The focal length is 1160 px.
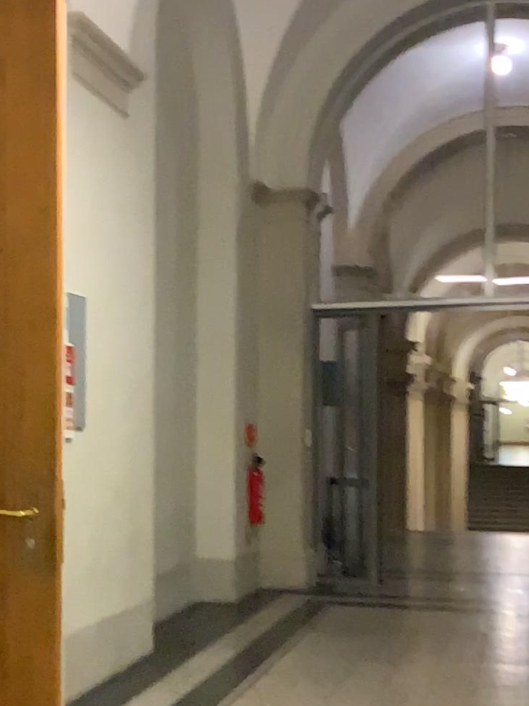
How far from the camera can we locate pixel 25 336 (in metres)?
2.98

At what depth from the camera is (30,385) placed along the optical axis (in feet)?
9.76

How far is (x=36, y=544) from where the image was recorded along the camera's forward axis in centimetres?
297

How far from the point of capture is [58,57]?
3068 mm
